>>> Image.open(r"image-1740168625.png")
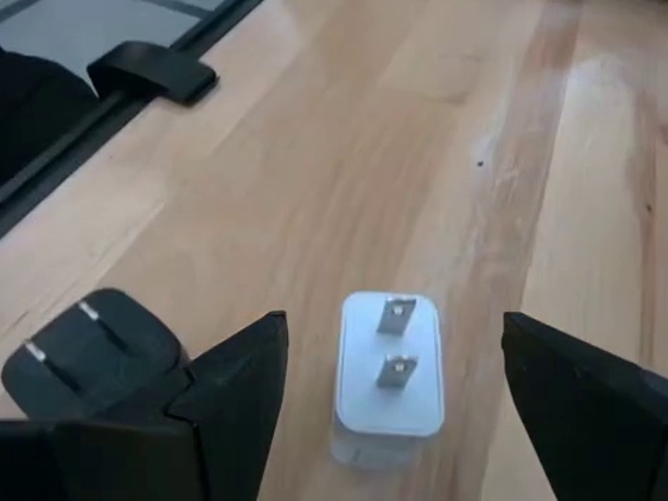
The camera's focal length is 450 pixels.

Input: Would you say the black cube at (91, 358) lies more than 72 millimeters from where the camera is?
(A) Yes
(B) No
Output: (A) Yes
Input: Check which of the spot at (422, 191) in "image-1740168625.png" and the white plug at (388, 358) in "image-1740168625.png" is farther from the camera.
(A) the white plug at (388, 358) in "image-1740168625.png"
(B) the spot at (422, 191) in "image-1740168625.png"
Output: (B) the spot at (422, 191) in "image-1740168625.png"
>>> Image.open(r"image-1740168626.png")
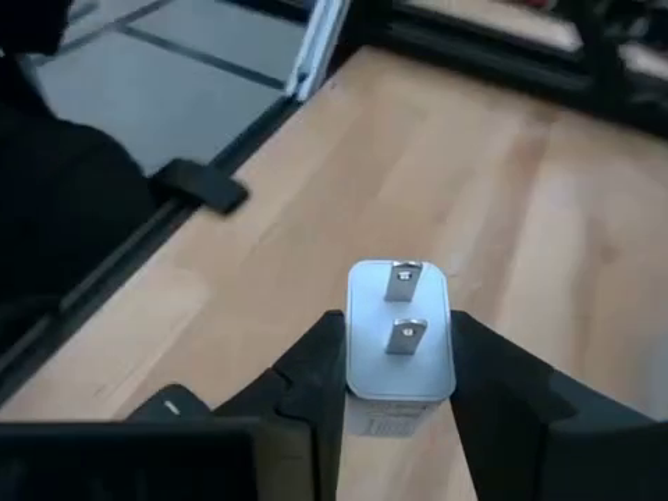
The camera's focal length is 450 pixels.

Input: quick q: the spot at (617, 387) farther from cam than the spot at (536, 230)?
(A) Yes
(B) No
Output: (B) No
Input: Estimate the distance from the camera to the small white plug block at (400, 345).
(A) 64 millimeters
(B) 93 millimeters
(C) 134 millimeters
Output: (B) 93 millimeters
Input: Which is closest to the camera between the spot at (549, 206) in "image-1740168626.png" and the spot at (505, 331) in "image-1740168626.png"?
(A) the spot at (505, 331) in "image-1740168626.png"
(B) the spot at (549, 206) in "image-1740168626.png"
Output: (A) the spot at (505, 331) in "image-1740168626.png"
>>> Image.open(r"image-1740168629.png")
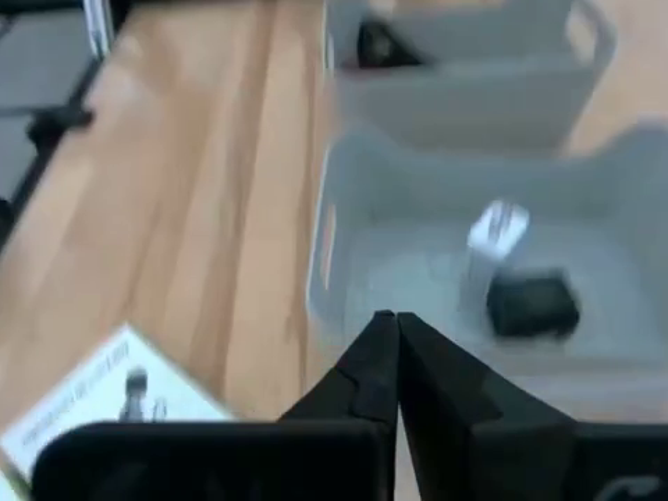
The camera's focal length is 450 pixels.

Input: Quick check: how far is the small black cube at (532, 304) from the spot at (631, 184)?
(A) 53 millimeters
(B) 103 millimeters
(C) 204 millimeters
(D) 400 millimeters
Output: (B) 103 millimeters
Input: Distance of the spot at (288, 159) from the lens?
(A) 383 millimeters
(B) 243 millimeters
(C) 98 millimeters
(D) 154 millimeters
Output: (A) 383 millimeters
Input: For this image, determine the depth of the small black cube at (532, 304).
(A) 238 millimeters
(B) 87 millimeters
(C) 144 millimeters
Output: (A) 238 millimeters
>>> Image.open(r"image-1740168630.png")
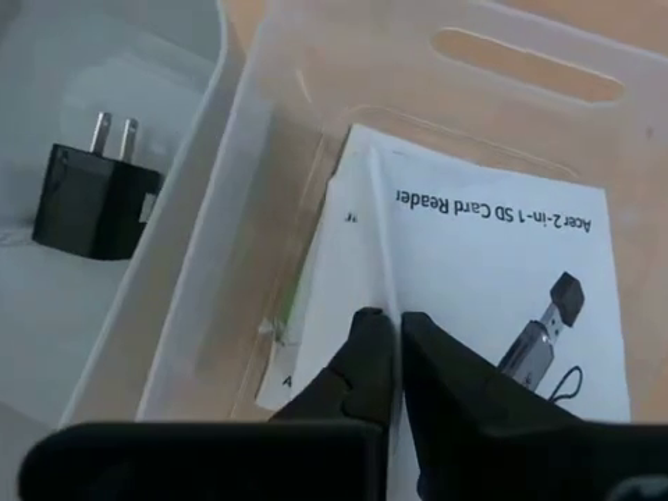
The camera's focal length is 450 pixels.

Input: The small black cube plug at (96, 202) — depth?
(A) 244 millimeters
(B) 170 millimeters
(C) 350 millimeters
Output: (B) 170 millimeters
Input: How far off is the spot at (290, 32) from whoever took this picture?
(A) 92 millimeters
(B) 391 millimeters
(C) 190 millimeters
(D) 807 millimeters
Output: (C) 190 millimeters
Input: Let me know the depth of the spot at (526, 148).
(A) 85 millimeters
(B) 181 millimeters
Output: (B) 181 millimeters
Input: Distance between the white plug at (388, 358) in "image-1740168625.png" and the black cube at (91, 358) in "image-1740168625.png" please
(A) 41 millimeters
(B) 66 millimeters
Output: (B) 66 millimeters
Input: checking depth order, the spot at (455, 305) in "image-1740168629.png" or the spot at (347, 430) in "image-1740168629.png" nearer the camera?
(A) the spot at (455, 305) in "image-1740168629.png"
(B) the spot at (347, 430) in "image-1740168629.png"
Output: (B) the spot at (347, 430) in "image-1740168629.png"
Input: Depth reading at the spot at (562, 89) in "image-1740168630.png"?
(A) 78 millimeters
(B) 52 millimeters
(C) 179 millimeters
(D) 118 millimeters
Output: (C) 179 millimeters
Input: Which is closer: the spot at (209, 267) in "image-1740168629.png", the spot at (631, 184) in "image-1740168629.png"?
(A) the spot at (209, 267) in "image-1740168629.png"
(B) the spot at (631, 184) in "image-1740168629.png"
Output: (B) the spot at (631, 184) in "image-1740168629.png"
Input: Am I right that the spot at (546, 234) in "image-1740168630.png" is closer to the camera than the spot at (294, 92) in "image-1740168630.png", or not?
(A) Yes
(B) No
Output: (A) Yes
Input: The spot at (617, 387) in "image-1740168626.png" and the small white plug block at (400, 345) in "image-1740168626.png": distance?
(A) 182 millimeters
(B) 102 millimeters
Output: (A) 182 millimeters
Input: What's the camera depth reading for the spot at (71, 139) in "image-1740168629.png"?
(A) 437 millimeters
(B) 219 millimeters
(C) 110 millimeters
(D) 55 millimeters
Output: (A) 437 millimeters
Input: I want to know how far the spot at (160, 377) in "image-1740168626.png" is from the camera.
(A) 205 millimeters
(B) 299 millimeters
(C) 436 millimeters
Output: (A) 205 millimeters
